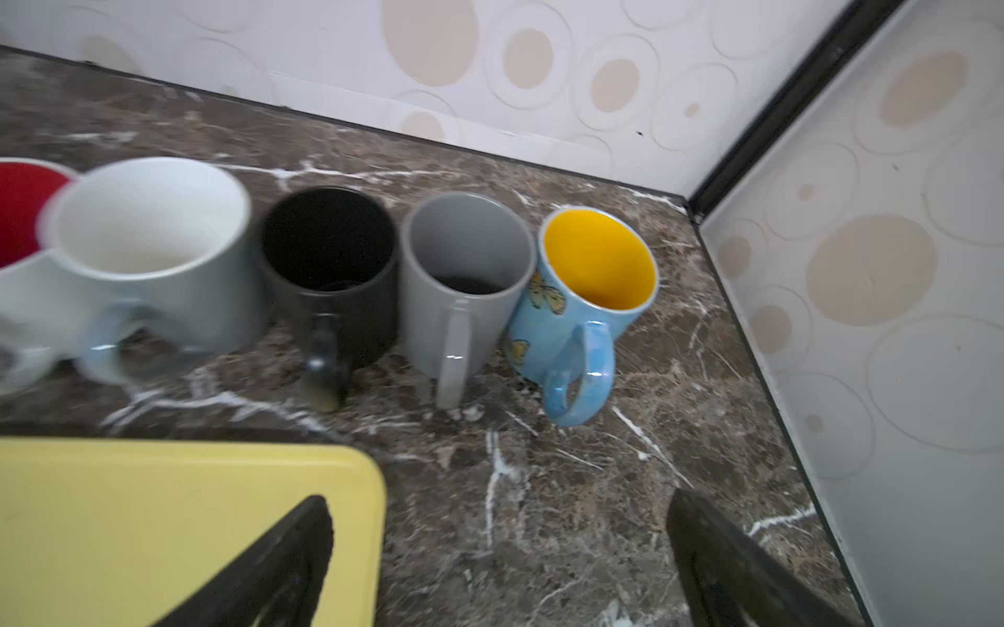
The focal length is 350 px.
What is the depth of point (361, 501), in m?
0.220
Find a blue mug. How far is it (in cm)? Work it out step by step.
Location: (594, 283)
Endpoints: (540, 384), (618, 219)
Size in pixels = sqrt((618 - 540)^2 + (384 - 219)^2) = 183 px
Real size: about 13.2 cm
Distance from the camera = focal length * real size / size in pixels = 350 * 13.2 / 183 = 25.2 cm
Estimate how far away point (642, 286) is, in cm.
23.9
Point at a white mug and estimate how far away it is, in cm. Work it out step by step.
Location: (144, 227)
Endpoints: (127, 160), (187, 368)
Size in pixels = sqrt((187 - 127)^2 + (368 - 160)^2) = 216 px
Real size: about 12.5 cm
Distance from the camera = focal length * real size / size in pixels = 350 * 12.5 / 216 = 20.3 cm
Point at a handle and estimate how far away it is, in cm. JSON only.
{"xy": [591, 340], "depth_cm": 20.8}
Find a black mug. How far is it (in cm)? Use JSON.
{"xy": [326, 251], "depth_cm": 25.0}
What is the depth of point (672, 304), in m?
0.392
